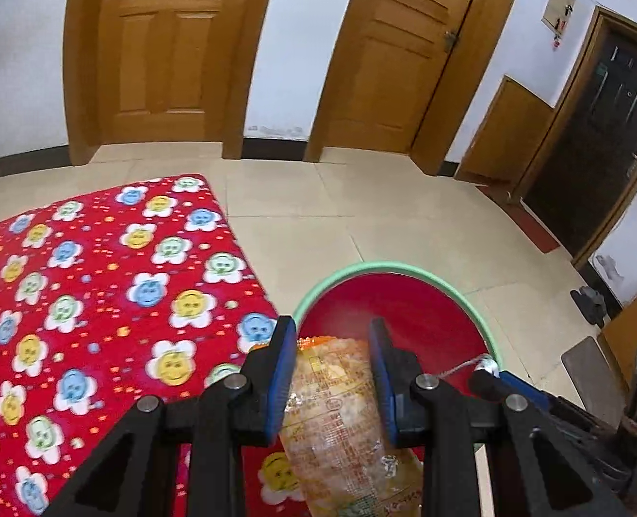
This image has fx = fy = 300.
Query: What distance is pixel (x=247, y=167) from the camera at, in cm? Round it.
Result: 144 cm
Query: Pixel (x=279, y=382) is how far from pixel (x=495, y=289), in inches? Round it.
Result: 56 in
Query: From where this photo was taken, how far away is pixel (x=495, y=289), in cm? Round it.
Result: 123 cm
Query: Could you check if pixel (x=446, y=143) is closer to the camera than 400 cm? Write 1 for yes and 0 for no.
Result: 1
